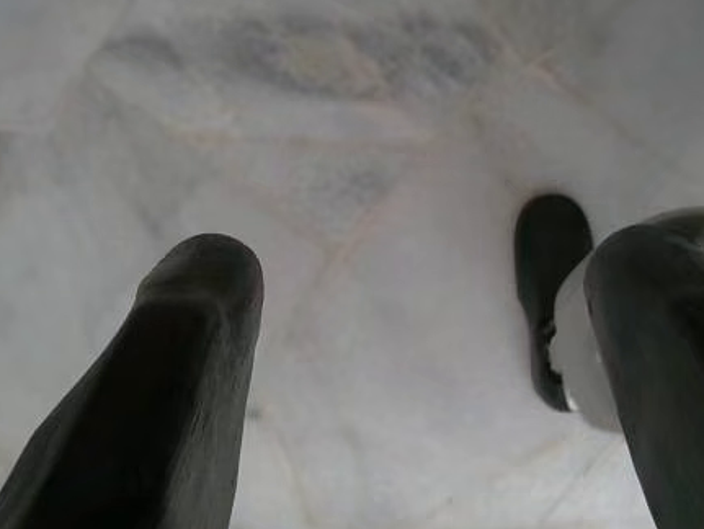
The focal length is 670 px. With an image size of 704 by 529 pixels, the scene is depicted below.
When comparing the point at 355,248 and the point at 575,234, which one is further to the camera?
the point at 355,248

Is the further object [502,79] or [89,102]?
[89,102]

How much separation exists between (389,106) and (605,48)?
0.639 ft

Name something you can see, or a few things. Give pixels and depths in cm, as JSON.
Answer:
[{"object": "pale marble floor", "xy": [262, 54], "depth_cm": 61.5}]

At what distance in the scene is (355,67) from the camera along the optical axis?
0.602 m

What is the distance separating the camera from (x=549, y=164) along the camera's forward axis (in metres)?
0.584

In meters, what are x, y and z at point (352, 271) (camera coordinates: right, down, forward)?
(0.001, 0.006, 0.626)

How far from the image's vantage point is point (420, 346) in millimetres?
624

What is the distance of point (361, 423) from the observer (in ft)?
2.107

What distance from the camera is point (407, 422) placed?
63.4 cm

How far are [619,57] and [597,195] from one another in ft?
0.396

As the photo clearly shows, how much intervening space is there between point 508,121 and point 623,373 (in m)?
0.523

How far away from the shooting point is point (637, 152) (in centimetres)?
57.2

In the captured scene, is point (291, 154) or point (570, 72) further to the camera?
point (291, 154)

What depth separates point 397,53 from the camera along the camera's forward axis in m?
0.594

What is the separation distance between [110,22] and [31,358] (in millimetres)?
342

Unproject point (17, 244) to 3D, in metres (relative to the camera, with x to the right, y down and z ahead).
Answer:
(-0.333, -0.021, 0.681)

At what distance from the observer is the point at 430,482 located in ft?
2.089
